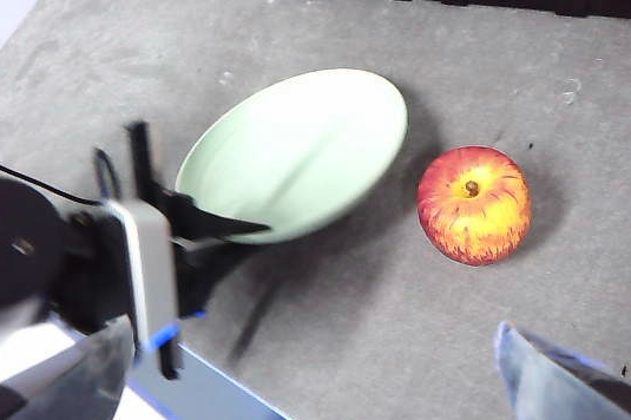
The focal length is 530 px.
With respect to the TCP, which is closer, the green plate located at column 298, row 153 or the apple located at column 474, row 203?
The apple.
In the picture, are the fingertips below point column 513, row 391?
No.
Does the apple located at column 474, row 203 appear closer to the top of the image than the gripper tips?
Yes.
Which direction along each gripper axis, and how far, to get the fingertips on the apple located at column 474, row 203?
Right 0.094 m, down 0.026 m, forward 0.188 m.
